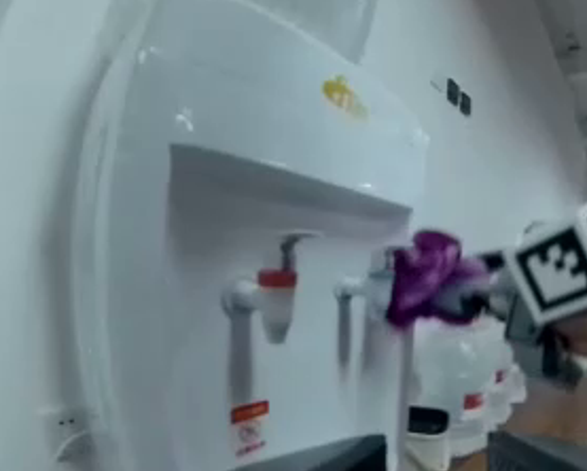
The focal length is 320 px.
how far between point <475, 382> and point <346, 455>
Measure in inches. Tell me briefly.
It's about 39 inches.
quick q: point <314, 238> under 7 inches from the cam? Yes or no?
No.
Can the camera see the cloth right now? Yes or no?
Yes.
